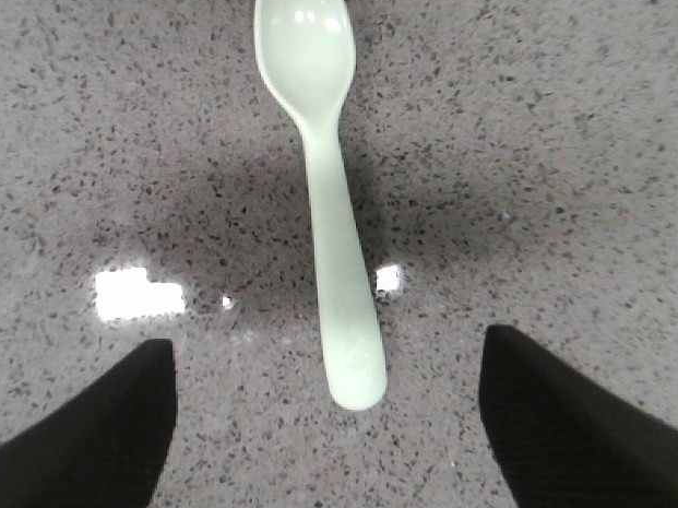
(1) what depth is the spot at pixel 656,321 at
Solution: Somewhere near 21.5 cm.
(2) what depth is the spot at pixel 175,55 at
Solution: Somewhere near 17.8 cm.
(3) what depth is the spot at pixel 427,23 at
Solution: Somewhere near 18.7 cm.
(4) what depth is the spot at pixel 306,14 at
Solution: Somewhere near 17.1 cm.
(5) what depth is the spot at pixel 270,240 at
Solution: Somewhere near 19.1 cm.
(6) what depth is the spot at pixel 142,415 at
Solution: Somewhere near 9.7 cm.
